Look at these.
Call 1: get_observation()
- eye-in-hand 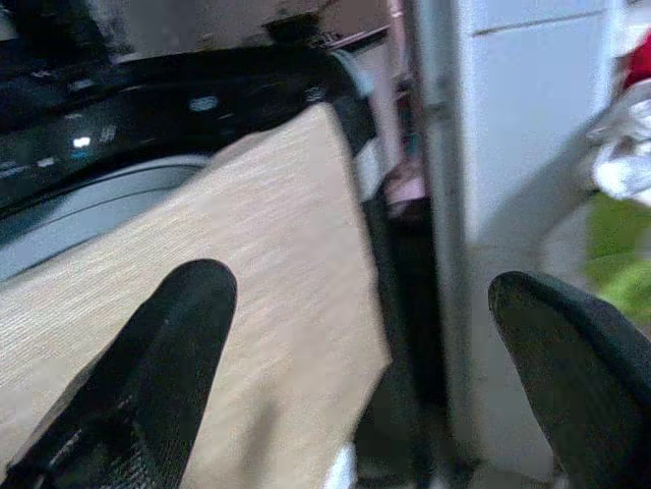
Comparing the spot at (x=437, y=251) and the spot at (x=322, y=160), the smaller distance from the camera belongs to the spot at (x=322, y=160).
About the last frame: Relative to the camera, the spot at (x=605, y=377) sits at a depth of 65 millimetres.
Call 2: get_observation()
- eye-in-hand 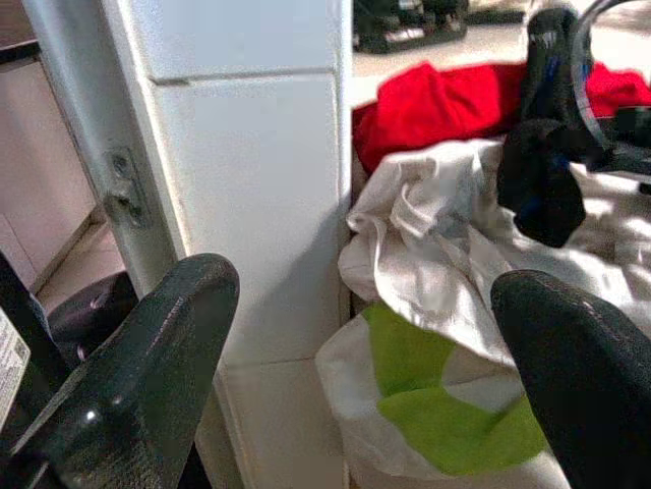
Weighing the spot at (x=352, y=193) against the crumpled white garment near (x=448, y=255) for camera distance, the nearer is the crumpled white garment near (x=448, y=255).
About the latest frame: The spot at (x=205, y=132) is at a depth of 291 millimetres.
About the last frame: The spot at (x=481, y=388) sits 266 millimetres from the camera.
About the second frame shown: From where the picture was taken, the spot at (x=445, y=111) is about 323 millimetres away.
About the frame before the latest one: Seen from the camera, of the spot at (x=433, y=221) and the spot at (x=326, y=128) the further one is the spot at (x=433, y=221).
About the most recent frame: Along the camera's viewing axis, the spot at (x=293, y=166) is 317 millimetres out.
